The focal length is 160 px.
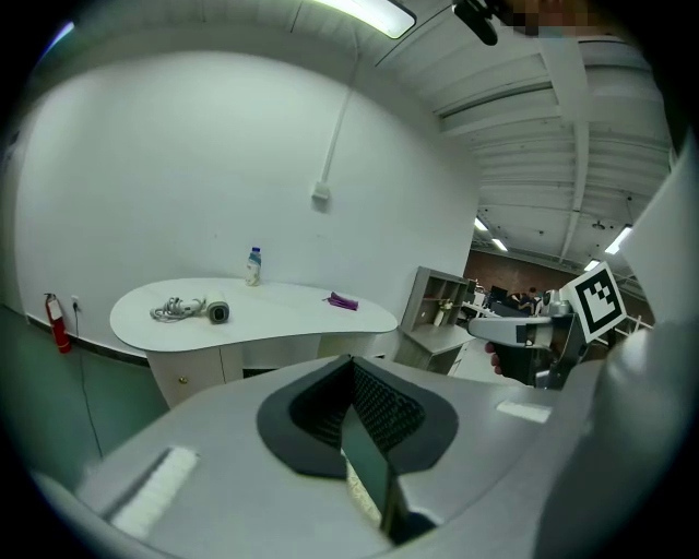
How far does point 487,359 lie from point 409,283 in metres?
2.631

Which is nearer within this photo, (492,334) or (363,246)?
(492,334)

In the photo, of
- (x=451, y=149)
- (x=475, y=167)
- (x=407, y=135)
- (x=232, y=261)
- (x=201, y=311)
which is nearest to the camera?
(x=201, y=311)

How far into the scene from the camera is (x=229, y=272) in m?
0.819

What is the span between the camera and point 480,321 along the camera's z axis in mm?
163

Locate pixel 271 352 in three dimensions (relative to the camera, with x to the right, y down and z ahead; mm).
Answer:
(-550, 528, 1046)

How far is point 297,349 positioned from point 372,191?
1.267m

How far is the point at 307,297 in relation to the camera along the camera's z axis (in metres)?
0.857

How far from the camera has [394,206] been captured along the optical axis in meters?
1.191

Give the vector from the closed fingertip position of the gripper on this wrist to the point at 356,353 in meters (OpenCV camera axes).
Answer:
(0.027, 0.315, 0.650)

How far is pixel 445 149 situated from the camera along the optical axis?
1274mm

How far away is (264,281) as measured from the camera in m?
0.924

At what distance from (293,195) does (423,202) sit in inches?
42.71

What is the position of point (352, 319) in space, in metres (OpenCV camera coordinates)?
(0.013, 0.191, 0.739)

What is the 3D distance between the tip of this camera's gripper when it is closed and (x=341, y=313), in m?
0.670

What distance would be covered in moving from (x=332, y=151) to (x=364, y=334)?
3.484ft

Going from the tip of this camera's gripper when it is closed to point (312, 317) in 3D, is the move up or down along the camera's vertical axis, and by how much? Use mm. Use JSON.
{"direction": "down", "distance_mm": 110}

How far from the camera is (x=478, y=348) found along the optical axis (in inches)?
108.68

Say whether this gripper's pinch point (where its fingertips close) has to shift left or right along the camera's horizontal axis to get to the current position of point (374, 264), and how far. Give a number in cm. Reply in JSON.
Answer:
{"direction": "right", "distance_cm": 18.0}

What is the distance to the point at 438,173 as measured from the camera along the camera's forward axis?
130.8cm

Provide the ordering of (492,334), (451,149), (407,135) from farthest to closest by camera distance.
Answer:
(451,149)
(407,135)
(492,334)

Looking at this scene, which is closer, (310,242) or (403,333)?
(310,242)

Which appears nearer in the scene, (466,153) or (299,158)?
(299,158)

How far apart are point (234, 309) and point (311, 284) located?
56.1cm

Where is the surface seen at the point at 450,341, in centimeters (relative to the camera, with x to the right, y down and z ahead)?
(101.4, 64.0, 144.6)

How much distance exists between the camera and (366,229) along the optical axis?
113.6cm

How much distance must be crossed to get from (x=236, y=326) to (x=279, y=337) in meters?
0.142
